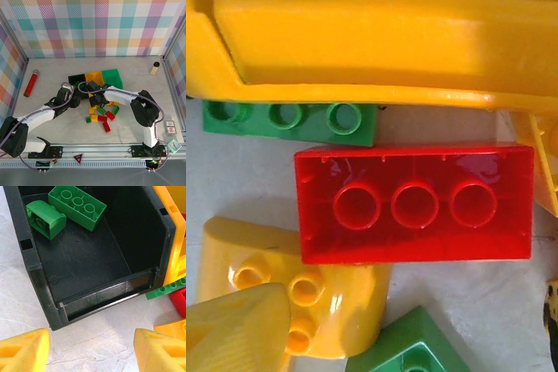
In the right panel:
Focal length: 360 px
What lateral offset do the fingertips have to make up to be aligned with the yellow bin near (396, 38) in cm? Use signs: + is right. -0.4
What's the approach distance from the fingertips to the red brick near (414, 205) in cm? 1.8
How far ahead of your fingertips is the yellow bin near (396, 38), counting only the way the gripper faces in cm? 0.9
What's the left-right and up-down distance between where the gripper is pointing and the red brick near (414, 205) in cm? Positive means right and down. +0.0, -1.8
